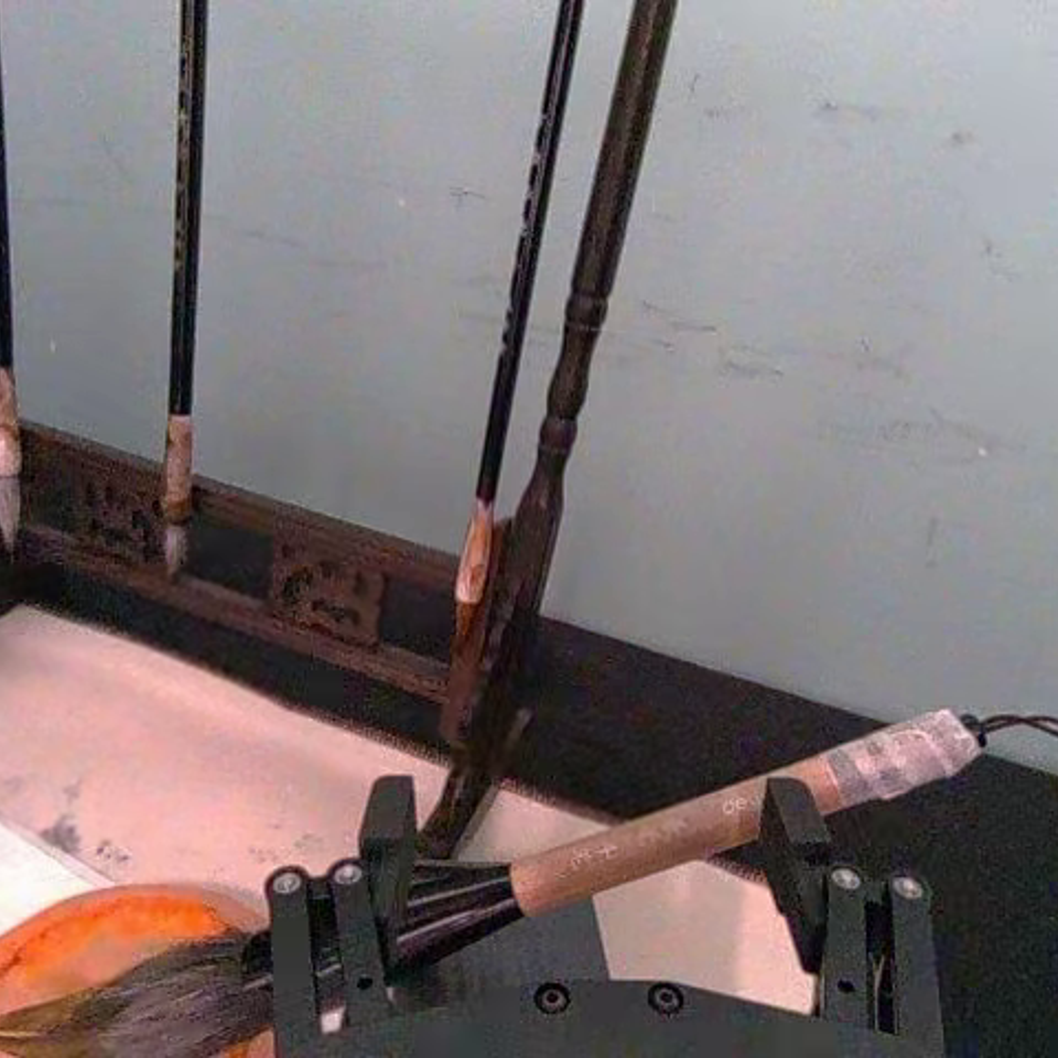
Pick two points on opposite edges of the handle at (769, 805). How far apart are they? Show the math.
Actual span ≈ 11.4 cm
Endpoints: (516, 897), (970, 733)
Apparent span = √((970 − 516)² + (897 − 733)²) = 483 px
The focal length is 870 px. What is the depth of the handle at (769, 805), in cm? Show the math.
Depth = focal length × actual span / apparent span = 870 × 11.4 / 483 = 20.5 cm
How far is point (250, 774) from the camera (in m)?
0.347
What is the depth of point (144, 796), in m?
0.327
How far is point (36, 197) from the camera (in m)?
0.530
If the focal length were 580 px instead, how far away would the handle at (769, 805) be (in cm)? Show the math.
Depth = focal length × actual span / apparent span = 580 × 11.4 / 483 = 13.7 cm
